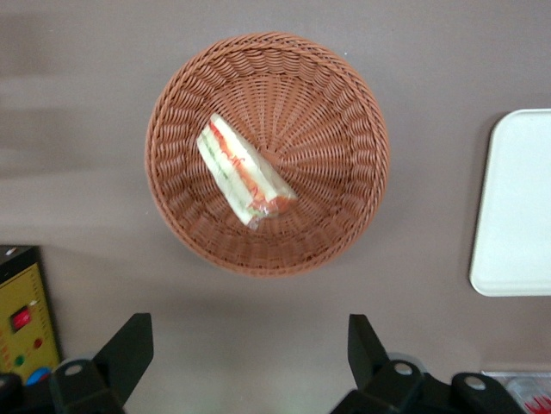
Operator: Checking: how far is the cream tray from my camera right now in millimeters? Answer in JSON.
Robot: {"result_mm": 464}
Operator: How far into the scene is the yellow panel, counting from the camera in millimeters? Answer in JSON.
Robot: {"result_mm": 464}
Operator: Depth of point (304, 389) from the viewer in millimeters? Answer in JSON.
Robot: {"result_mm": 566}
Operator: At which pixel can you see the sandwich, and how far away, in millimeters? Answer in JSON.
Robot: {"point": [244, 170], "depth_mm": 358}
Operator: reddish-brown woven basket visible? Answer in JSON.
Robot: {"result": true}
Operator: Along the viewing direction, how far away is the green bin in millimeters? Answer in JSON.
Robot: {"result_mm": null}
